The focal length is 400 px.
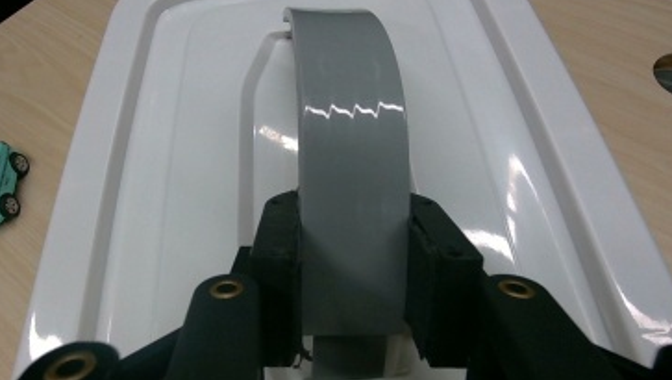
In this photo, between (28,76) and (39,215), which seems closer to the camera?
(39,215)

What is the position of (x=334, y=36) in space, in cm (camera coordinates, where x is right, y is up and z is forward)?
(-0.1, 4.1, 10.7)

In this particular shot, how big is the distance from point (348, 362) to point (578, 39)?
1.131ft

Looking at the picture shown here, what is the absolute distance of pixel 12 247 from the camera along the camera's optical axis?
0.261 metres

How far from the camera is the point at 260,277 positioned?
0.243 ft

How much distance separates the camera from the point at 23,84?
1.109 ft

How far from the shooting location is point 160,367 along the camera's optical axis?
0.060 meters

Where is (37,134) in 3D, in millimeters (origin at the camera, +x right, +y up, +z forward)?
(-239, 45, 309)

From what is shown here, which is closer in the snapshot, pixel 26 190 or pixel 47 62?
pixel 26 190

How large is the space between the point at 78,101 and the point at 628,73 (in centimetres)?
43.5

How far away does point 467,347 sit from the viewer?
0.259 ft

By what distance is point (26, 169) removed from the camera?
0.927 feet

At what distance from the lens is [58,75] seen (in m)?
0.341

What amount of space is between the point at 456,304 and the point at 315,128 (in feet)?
0.152

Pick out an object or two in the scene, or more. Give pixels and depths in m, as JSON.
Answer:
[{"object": "grey handle", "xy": [348, 143], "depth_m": 0.090}]

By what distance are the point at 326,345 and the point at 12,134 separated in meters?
0.348

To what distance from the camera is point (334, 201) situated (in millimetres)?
89

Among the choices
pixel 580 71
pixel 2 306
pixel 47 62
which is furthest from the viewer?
pixel 47 62
